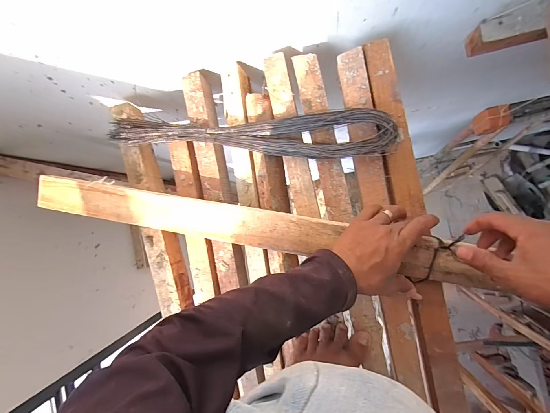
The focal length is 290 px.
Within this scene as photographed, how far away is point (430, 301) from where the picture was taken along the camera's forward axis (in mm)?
430

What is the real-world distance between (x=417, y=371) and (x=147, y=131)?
569 millimetres

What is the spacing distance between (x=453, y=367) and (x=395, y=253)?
0.714 ft

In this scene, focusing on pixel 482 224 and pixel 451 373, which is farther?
pixel 451 373

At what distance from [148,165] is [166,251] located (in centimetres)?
15.9

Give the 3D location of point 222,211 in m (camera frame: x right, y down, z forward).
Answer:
(-0.081, 0.008, 0.452)

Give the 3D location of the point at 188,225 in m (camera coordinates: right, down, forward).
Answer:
(-0.142, 0.031, 0.475)

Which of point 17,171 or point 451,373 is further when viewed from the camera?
point 17,171

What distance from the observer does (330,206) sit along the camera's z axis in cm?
45.8

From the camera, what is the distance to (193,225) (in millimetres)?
472

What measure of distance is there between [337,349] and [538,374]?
243.5 centimetres

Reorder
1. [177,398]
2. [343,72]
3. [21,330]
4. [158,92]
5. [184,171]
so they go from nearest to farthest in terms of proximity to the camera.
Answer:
1. [177,398]
2. [343,72]
3. [184,171]
4. [158,92]
5. [21,330]

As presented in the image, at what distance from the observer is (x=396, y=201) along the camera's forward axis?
1.450 feet

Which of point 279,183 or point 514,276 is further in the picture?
point 279,183

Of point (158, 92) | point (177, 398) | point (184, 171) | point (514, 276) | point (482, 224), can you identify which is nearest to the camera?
point (177, 398)

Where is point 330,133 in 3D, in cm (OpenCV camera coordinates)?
(8.8, -11.7, 46.1)

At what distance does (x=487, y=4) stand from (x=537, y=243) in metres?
0.438

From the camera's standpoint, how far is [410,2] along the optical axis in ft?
1.449

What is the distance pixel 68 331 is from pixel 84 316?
6.2cm

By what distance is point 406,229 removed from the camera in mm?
361

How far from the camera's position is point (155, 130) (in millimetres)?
488

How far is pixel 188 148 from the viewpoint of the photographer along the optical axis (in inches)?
19.99

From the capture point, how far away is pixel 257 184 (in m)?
0.485
